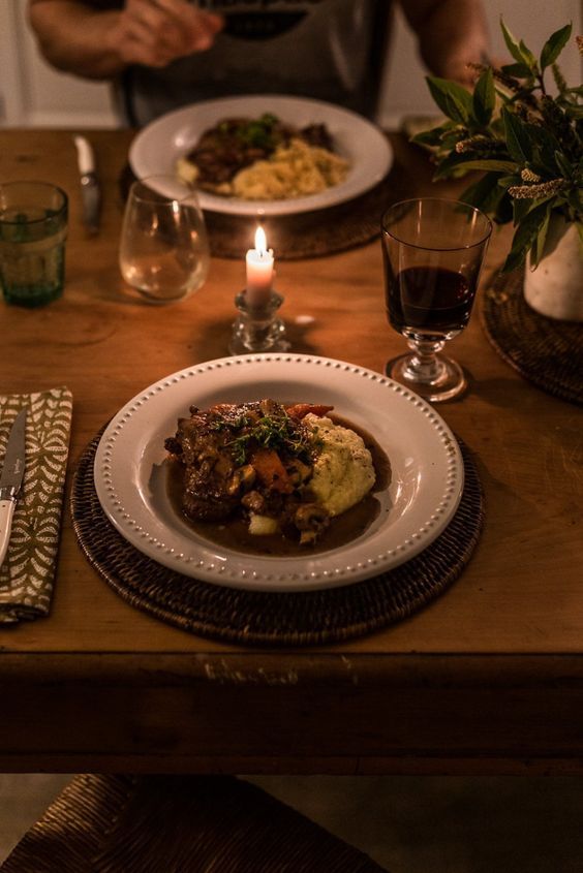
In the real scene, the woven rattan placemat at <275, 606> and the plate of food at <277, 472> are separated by eleven centimetres, point to point.
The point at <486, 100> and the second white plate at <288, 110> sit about forty-seven centimetres from each other.
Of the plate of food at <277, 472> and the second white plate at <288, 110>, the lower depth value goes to the plate of food.
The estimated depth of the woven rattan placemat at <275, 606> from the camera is ninety-five centimetres.
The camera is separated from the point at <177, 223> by one hundred twenty-five centimetres.
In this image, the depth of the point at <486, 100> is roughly one hundred sixteen centimetres.
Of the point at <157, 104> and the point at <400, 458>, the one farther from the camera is the point at <157, 104>.
